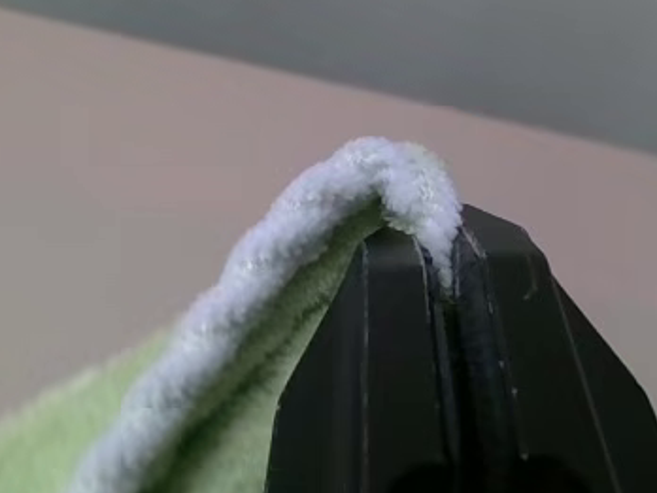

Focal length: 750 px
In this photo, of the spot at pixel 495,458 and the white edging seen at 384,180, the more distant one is the white edging seen at 384,180.
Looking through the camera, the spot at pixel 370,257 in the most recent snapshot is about 8.0 cm away.
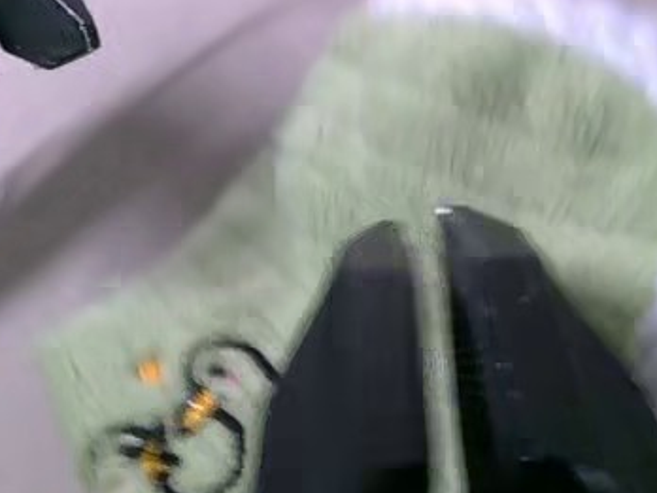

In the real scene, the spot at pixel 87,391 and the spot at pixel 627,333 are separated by 14.6 cm, point to point.
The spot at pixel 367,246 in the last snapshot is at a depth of 8.5 cm.
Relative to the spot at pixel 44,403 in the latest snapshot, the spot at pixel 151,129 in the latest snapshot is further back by 7.7 cm.
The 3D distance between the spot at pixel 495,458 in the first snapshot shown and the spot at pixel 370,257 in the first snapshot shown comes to 2.5 cm.
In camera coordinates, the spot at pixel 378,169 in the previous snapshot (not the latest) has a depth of 9.3 cm.
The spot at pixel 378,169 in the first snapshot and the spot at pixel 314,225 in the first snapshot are 1.1 cm apart.
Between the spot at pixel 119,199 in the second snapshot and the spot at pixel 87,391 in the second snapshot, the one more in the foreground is the spot at pixel 87,391 in the second snapshot.
